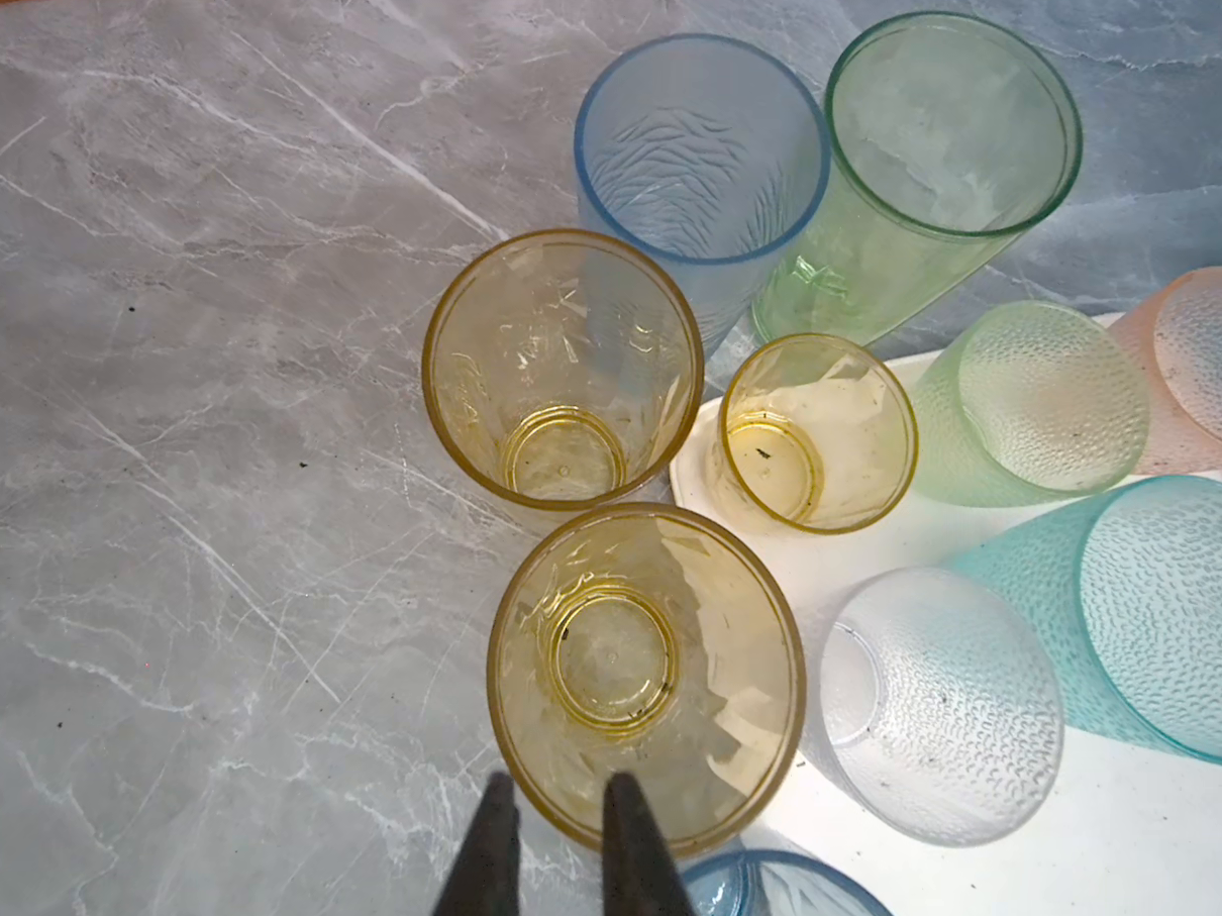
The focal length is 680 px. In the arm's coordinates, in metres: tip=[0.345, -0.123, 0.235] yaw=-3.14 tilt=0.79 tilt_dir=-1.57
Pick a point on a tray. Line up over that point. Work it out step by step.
Tray: at (1204, 904)
Spot straight below the gripper: (556, 748)
Gap right in the image ≈ 0.270 m
Gap up in the image ≈ -0.069 m
Image right, in the arm's axes = (cos(yaw), sin(yaw)) = (cos(-3.14), sin(-3.14)) = (-1.000, -0.002)
Image up, in the arm's axes = (-sin(yaw), cos(yaw)) = (0.002, -1.000)
Move = gap right * image right + gap up * image up = 0.270 * (-1.000, -0.002) + (-0.069) * (0.002, -1.000) = (-0.270, 0.068) m
Target = tip + move = (0.345, -0.123) + (-0.270, 0.068) = (0.075, -0.055) m
Distance to move = sqrt((-0.270)^2 + 0.068^2) = 0.278 m
Lined up to begin with (within 0.02 m)? 0.278 >= 0.02, so no
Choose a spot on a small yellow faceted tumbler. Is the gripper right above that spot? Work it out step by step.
Small yellow faceted tumbler: at (820, 424)
Spot straight below the gripper: (556, 748)
Gap right in the image ≈ 0.124 m
Gap up in the image ≈ 0.119 m
Image right, in the arm's axes = (cos(yaw), sin(yaw)) = (cos(-3.14), sin(-3.14)) = (-1.000, -0.002)
Image up, in the arm's axes = (-sin(yaw), cos(yaw)) = (0.002, -1.000)
Move = gap right * image right + gap up * image up = 0.124 * (-1.000, -0.002) + 0.119 * (0.002, -1.000) = (-0.124, -0.119) m
Target = tip + move = (0.345, -0.123) + (-0.124, -0.119) = (0.221, -0.242) m
Distance to move = sqrt((-0.124)^2 + (-0.119)^2) = 0.172 m
Lined up (within 0.02 m)? 0.172 >= 0.02, so no
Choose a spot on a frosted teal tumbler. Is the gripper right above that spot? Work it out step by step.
Frosted teal tumbler: at (1169, 593)
Spot straight below the gripper: (556, 748)
Gap right in the image ≈ 0.185 m
Gap up in the image ≈ 0.038 m
Image right, in the arm's axes = (cos(yaw), sin(yaw)) = (cos(-3.14), sin(-3.14)) = (-1.000, -0.002)
Image up, in the arm's axes = (-sin(yaw), cos(yaw)) = (0.002, -1.000)
Move = gap right * image right + gap up * image up = 0.185 * (-1.000, -0.002) + 0.038 * (0.002, -1.000) = (-0.185, -0.038) m
Target = tip + move = (0.345, -0.123) + (-0.185, -0.038) = (0.160, -0.161) m
Distance to move = sqrt((-0.185)^2 + (-0.038)^2) = 0.189 m
Lined up (within 0.02 m)? 0.189 >= 0.02, so no
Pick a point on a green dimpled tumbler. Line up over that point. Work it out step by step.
Green dimpled tumbler: at (947, 104)
Spot straight below the gripper: (556, 748)
Gap right in the image ≈ 0.145 m
Gap up in the image ≈ 0.202 m
Image right, in the arm's axes = (cos(yaw), sin(yaw)) = (cos(-3.14), sin(-3.14)) = (-1.000, -0.002)
Image up, in the arm's axes = (-sin(yaw), cos(yaw)) = (0.002, -1.000)
Move = gap right * image right + gap up * image up = 0.145 * (-1.000, -0.002) + 0.202 * (0.002, -1.000) = (-0.145, -0.202) m
Target = tip + move = (0.345, -0.123) + (-0.145, -0.202) = (0.200, -0.325) m
Distance to move = sqrt((-0.145)^2 + (-0.202)^2) = 0.249 m
Lined up to begin with (within 0.02 m)? 0.249 >= 0.02, so no
